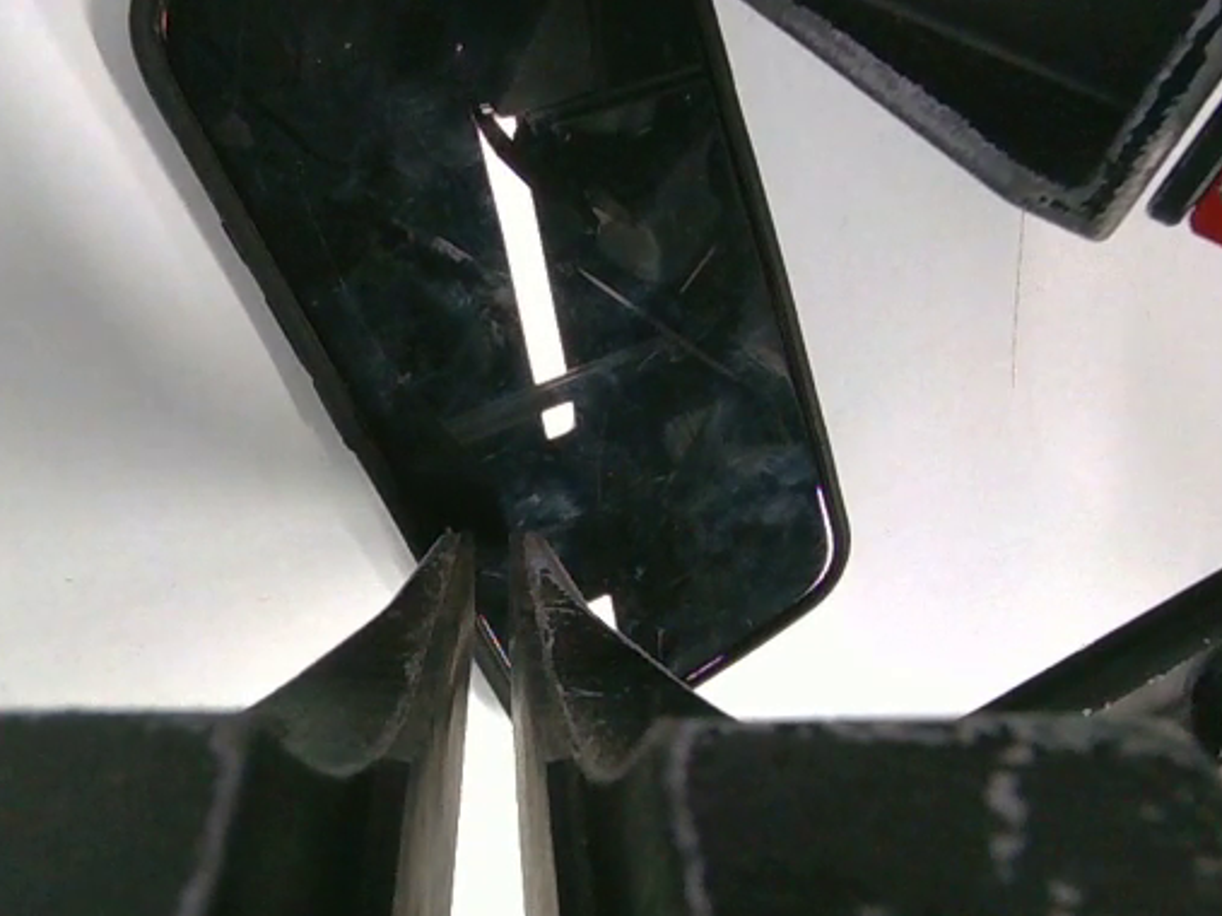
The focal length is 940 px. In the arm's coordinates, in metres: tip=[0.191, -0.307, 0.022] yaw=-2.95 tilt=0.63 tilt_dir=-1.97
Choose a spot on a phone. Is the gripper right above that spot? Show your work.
Phone: pixel (447, 100)
Where the gripper would land: (474, 530)
Error right in the image ~ -0.003 m
Error up in the image ~ 0.066 m
Image right, in the arm's axes = (cos(yaw), sin(yaw)) = (cos(-2.95), sin(-2.95)) = (-0.982, -0.190)
Image up, in the arm's axes = (-sin(yaw), cos(yaw)) = (0.190, -0.982)
Move = error right * image right + error up * image up = -0.003 * (-0.982, -0.190) + 0.066 * (0.190, -0.982) = (0.015, -0.064) m
New position = tip + move = (0.191, -0.307) + (0.015, -0.064) = (0.206, -0.371) m
Length of the move = sqrt(0.015**2 + (-0.064)**2) = 0.066 m
Lined up (within 0.02 m)? 0.066 >= 0.02, so no
